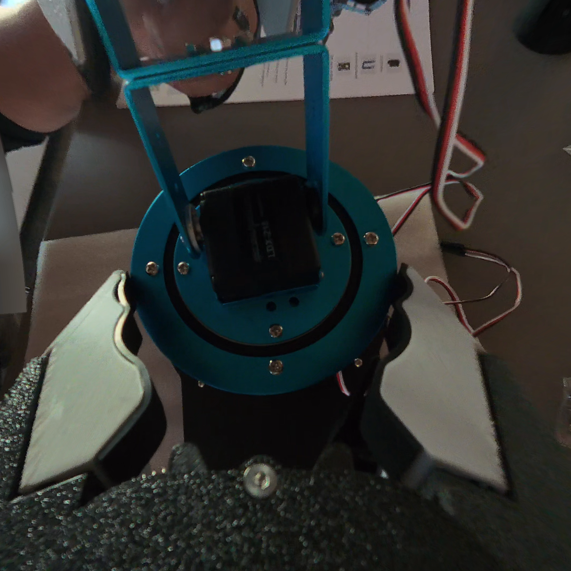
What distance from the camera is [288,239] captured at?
116mm

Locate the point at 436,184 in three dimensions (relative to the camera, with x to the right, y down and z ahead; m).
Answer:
(0.103, -0.069, 0.213)

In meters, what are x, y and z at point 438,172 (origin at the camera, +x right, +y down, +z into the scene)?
(0.103, -0.077, 0.210)

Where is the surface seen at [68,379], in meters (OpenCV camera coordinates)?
(-0.056, 0.024, 0.071)

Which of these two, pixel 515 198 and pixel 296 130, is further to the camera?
pixel 296 130

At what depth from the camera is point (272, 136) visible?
0.26m

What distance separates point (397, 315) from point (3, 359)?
48.2 centimetres

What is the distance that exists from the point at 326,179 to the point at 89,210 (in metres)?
0.23

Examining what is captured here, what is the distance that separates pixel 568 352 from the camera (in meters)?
0.19

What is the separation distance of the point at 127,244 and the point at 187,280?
5.41 inches

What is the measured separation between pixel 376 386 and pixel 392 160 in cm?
21.6

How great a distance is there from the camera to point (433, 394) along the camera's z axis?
73mm

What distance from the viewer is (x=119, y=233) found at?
0.767 ft

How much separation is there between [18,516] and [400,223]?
0.762ft

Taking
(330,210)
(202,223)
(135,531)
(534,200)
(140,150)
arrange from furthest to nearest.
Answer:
(140,150)
(534,200)
(330,210)
(202,223)
(135,531)

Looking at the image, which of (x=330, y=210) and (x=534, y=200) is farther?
(x=534, y=200)

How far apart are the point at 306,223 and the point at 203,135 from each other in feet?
0.65

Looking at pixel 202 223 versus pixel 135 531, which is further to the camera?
pixel 202 223

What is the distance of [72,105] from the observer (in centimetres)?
26.8

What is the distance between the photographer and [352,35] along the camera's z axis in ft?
0.92

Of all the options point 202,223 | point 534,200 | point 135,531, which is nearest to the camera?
point 135,531

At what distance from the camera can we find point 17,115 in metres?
0.27

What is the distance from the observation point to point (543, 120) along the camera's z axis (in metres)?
0.24
